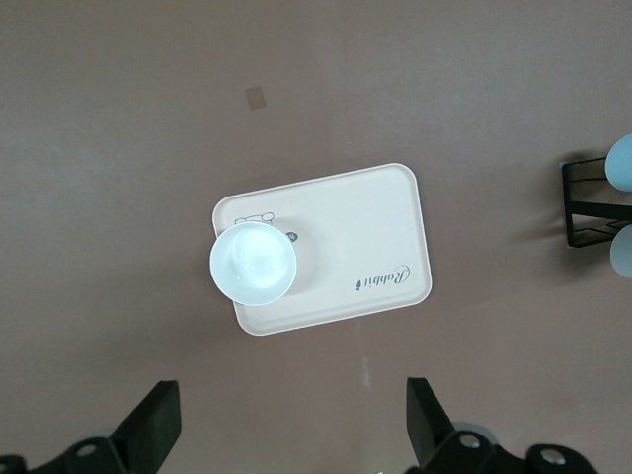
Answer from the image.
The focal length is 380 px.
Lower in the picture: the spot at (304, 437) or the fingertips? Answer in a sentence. The spot at (304, 437) is lower in the picture.
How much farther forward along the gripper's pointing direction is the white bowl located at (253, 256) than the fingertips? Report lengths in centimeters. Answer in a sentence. Counting only the direction the gripper points, the white bowl located at (253, 256) is ahead of the jaw tips by 40.4 cm.
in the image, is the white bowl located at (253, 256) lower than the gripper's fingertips No.
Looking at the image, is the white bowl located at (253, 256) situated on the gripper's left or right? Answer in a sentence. The lateral correction needed for the white bowl located at (253, 256) is to the left.
